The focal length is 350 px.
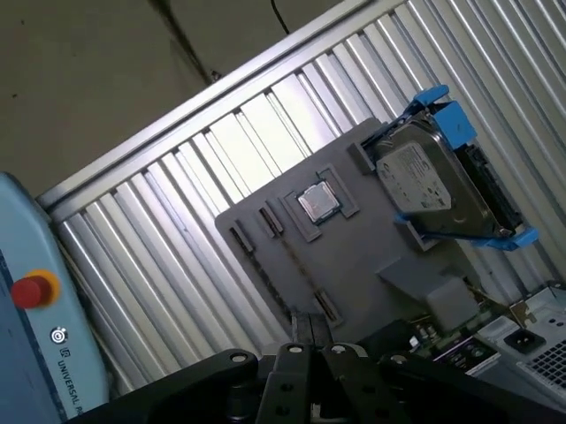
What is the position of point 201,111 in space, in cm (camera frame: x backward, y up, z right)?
(-37.5, 11.2, -8.8)

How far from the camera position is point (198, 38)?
3.677 ft

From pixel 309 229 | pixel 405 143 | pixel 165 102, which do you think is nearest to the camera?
pixel 405 143

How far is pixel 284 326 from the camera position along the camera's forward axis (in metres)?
0.370

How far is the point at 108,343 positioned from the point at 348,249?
276mm

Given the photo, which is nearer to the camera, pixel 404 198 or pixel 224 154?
pixel 404 198

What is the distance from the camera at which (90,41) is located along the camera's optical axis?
1130 millimetres

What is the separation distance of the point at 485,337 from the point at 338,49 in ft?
1.129

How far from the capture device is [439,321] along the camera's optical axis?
0.236 m

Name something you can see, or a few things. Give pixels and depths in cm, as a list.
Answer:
- grey holder (355,257): 36.8 cm

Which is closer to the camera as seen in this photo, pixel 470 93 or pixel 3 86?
pixel 470 93

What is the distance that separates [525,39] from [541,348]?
319 millimetres

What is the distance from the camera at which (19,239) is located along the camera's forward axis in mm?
330

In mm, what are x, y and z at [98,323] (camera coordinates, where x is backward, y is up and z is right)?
(-374, -117, -199)

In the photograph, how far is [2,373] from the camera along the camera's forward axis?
342 millimetres

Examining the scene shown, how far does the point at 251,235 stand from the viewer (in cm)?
36.5

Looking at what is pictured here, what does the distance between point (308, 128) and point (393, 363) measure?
0.297 m

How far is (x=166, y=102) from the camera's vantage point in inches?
43.92
